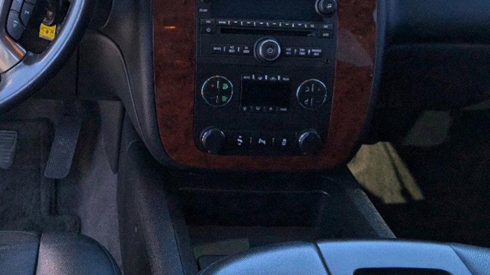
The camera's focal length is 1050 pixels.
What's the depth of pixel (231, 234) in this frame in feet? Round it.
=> 5ft.
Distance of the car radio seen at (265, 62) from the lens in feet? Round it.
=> 5ft.
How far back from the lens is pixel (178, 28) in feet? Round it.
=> 5ft.
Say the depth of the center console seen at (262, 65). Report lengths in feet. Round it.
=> 5ft.
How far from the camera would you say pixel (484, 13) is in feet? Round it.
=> 5ft.
